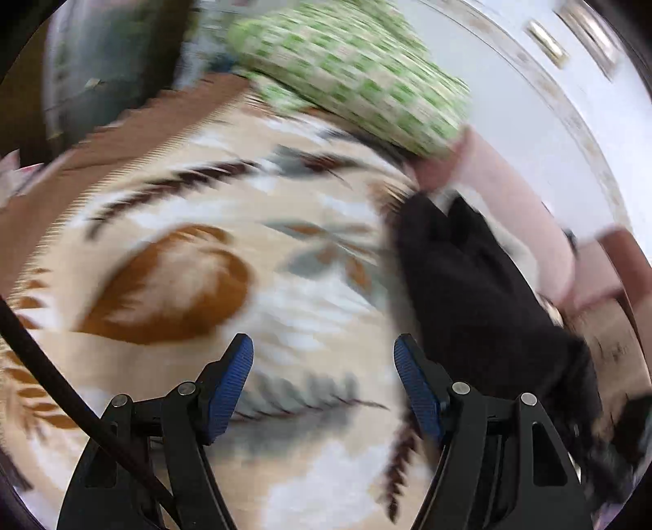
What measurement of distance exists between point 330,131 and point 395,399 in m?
0.470

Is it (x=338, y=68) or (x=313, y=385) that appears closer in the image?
(x=313, y=385)

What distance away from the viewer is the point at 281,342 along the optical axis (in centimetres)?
19.9

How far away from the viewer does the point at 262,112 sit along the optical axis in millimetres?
401

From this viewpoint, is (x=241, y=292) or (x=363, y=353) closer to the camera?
(x=241, y=292)

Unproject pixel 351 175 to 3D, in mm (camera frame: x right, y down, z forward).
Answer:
(45, -166, 407)

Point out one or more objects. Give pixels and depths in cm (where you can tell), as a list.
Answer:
- leaf-patterned blanket [212, 261]: 18.9 cm
- black cable [61, 387]

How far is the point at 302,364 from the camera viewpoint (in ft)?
0.648

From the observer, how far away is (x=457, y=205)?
29.7 centimetres

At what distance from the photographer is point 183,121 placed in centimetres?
30.3

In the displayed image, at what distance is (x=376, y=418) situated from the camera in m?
0.201

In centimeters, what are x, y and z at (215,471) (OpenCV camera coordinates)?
(-7.5, 13.7, 11.9)

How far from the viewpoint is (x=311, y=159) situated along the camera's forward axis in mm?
364

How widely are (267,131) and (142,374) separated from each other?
40.1 centimetres

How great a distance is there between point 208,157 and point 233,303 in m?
0.227

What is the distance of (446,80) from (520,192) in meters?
0.364

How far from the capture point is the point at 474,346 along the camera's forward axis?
0.198 m

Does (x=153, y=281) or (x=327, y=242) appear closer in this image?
(x=153, y=281)
